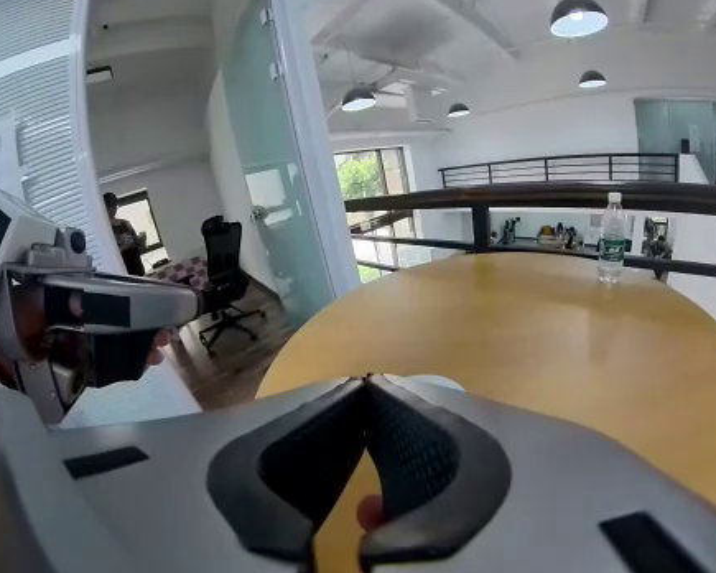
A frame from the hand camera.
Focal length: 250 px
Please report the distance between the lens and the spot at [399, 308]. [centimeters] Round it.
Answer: The camera is 66 cm from the spot at [399, 308].
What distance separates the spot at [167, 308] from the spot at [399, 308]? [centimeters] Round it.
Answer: ~57 cm
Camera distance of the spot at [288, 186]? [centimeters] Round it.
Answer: Depth: 135 cm.
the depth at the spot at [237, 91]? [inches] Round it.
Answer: The camera is 55 in from the spot at [237, 91].
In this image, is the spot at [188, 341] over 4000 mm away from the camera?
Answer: no
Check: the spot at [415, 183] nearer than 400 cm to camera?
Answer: no
